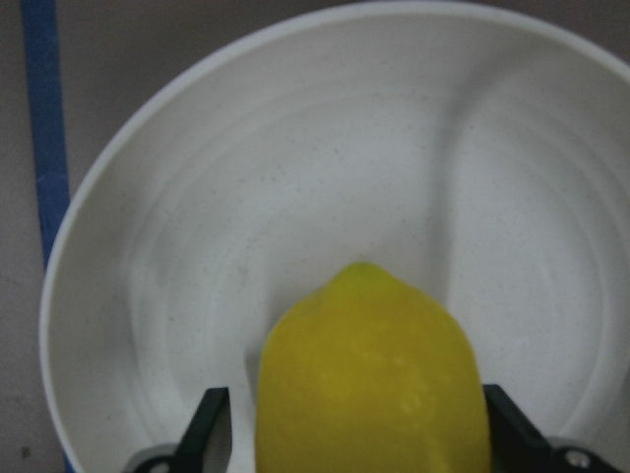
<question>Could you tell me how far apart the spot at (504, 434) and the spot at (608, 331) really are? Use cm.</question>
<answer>5.3</answer>
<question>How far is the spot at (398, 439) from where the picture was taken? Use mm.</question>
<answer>98</answer>
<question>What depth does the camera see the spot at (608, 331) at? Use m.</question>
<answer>0.147</answer>
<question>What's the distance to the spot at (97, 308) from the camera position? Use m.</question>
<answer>0.135</answer>
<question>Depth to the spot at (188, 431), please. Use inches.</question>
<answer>4.8</answer>
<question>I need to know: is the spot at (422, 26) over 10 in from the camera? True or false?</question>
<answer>false</answer>
